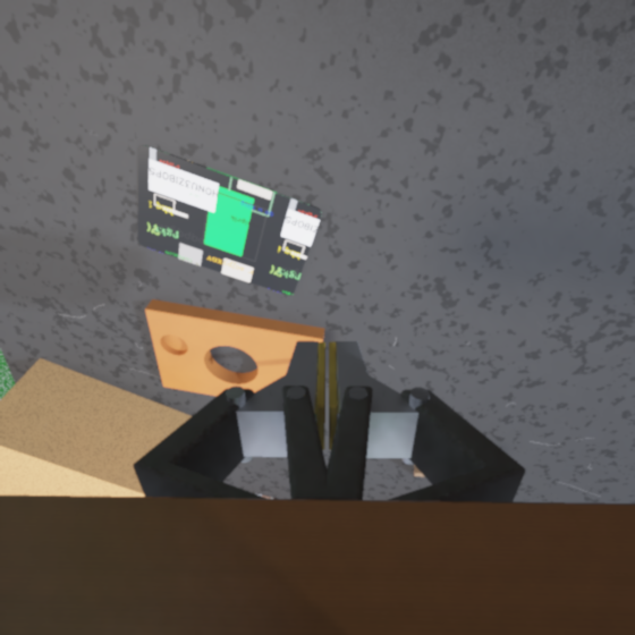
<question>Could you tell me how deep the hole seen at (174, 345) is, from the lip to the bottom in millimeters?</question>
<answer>About 4 mm.</answer>
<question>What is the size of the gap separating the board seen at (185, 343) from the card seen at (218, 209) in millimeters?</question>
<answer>About 20 mm.</answer>
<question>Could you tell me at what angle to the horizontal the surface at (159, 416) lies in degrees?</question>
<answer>About 90 deg.</answer>
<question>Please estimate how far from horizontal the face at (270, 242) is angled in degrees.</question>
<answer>About 0 deg.</answer>
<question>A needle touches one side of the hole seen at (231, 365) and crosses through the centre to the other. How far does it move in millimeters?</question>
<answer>About 35 mm.</answer>
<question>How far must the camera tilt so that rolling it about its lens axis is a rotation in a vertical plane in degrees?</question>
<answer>About 50 deg.</answer>
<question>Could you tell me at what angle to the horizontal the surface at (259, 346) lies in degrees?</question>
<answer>About 0 deg.</answer>
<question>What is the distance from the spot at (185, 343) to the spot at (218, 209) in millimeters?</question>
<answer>About 94 mm.</answer>
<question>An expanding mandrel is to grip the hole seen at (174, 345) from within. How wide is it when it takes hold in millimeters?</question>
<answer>About 17 mm.</answer>
